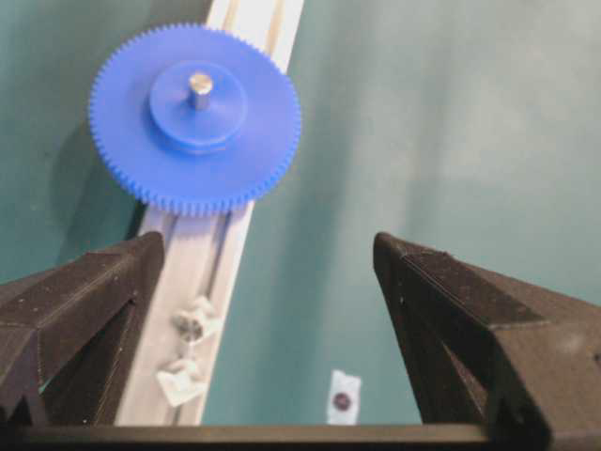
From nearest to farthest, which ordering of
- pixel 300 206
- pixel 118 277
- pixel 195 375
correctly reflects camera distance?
pixel 118 277 → pixel 195 375 → pixel 300 206

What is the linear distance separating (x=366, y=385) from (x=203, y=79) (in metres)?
0.19

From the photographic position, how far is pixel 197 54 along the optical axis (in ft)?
1.16

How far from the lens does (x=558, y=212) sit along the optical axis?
1.374ft

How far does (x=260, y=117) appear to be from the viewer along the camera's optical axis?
0.35 meters

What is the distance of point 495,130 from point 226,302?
252 mm

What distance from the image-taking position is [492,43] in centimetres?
48.7

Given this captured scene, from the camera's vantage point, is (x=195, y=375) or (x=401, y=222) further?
(x=401, y=222)

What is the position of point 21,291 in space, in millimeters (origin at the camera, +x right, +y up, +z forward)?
(-52, -14, 115)

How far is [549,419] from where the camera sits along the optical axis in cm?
8.3

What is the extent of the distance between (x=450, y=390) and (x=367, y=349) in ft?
0.75

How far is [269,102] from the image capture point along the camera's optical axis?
354 millimetres

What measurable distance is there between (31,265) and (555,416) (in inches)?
12.37

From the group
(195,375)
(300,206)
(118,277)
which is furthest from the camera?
(300,206)

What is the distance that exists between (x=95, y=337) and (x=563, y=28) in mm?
502

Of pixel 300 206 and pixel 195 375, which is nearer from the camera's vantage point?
pixel 195 375

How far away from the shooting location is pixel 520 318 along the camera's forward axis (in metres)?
0.10

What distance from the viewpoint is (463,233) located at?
398 millimetres

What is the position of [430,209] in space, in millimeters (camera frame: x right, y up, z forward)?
(95, 8, 405)

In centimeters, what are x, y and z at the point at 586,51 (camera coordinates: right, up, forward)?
(25.2, 14.5, 50.5)

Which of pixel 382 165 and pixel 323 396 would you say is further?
pixel 382 165

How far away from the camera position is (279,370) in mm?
337
